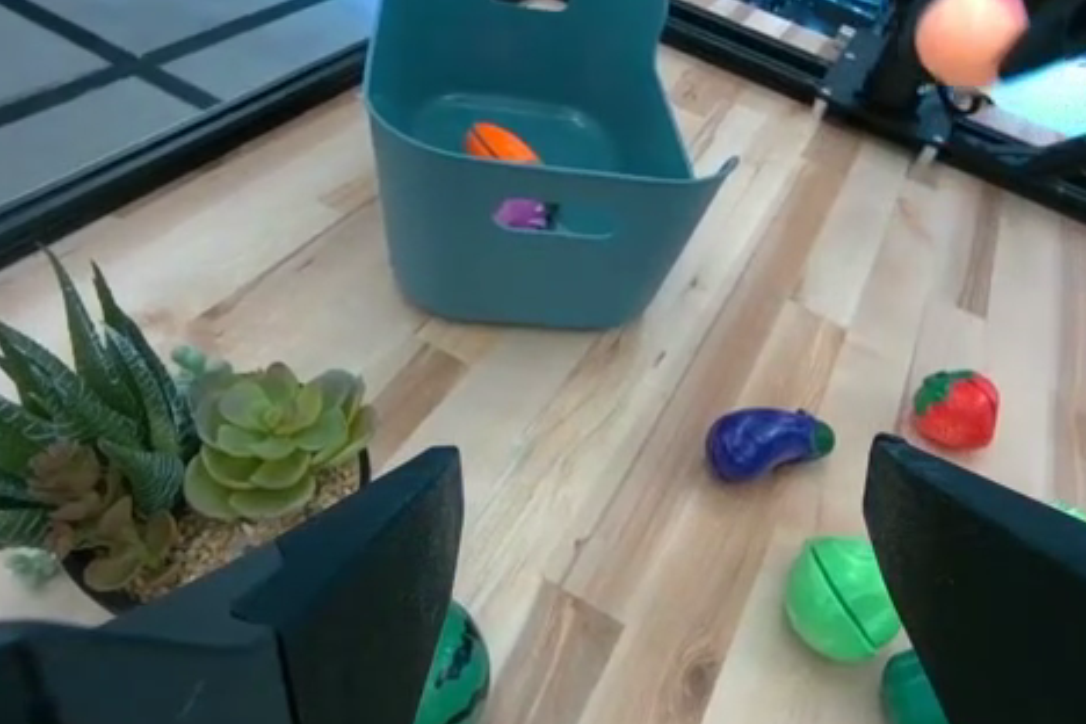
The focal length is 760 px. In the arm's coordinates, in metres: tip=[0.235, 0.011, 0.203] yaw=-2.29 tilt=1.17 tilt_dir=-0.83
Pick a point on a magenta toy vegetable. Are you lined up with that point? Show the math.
Magenta toy vegetable: pixel (759, 439)
Spot straight below the gripper: below the image
Gap right in the image ≈ 0.123 m
Gap up in the image ≈ 0.171 m
Image right, in the arm's axes = (cos(yaw), sin(yaw)) = (cos(-2.29), sin(-2.29)) = (-0.659, -0.752)
Image up, in the arm's axes = (-sin(yaw), cos(yaw)) = (0.752, -0.659)
Move = gap right × image right + gap up × image up = 0.123 × (-0.659, -0.752) + 0.171 × (0.752, -0.659) = (0.048, -0.205) m
New position = tip + move = (0.235, 0.011) + (0.048, -0.205) = (0.283, -0.194) m
Distance to move = √(0.048² + (-0.205)²) = 0.211 m
Lined up (within 0.02 m)? 0.211 ≥ 0.02, so no
